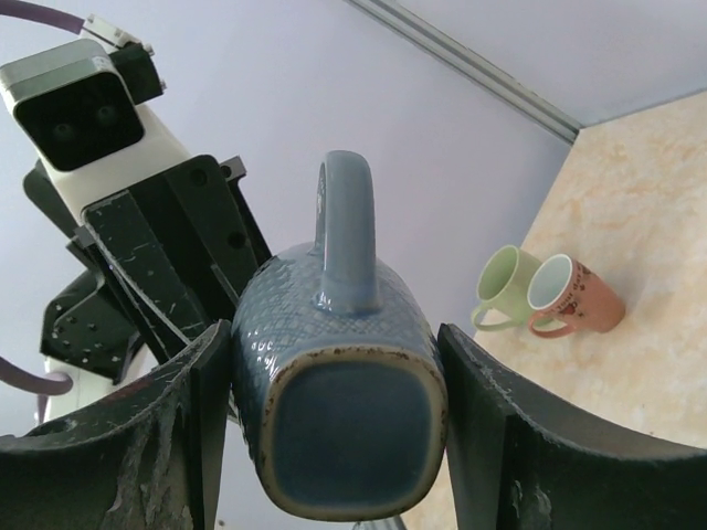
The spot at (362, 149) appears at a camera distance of 80.3 cm.
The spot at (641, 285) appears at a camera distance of 52.2 cm.
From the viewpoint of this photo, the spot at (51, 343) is 31.1 cm away.
